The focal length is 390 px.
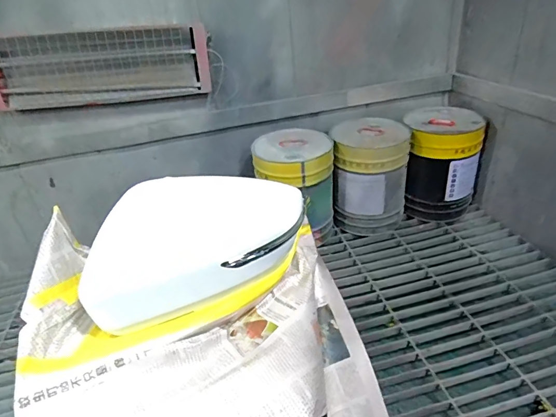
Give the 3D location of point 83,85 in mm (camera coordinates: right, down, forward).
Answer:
(-542, -344, 1078)

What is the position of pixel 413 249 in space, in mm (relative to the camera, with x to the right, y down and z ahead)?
(445, 134, 1268)

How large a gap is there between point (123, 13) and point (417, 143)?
0.95 m

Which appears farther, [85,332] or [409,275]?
[409,275]

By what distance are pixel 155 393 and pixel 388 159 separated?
38.68 inches

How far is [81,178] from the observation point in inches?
48.93

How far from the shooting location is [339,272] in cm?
119.7

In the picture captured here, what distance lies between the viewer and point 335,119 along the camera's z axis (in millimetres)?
1306

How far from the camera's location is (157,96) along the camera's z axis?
3.763 ft

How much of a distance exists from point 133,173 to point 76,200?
0.21 meters

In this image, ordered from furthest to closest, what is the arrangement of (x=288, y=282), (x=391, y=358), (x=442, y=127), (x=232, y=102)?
1. (x=232, y=102)
2. (x=442, y=127)
3. (x=391, y=358)
4. (x=288, y=282)

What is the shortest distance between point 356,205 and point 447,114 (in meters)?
0.46

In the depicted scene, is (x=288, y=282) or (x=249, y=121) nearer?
(x=288, y=282)

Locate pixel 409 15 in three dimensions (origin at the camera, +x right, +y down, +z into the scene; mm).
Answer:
(389, -571, 1143)

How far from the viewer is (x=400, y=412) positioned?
2.778 ft

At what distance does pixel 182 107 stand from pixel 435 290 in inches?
36.73

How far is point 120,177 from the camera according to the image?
127.3cm

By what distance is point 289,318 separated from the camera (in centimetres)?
46.4

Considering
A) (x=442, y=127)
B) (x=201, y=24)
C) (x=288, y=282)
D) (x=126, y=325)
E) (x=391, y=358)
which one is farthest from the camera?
(x=442, y=127)

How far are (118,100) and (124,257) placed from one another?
84.6 centimetres

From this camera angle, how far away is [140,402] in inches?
15.19

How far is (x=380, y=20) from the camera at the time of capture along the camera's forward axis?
3.801 ft
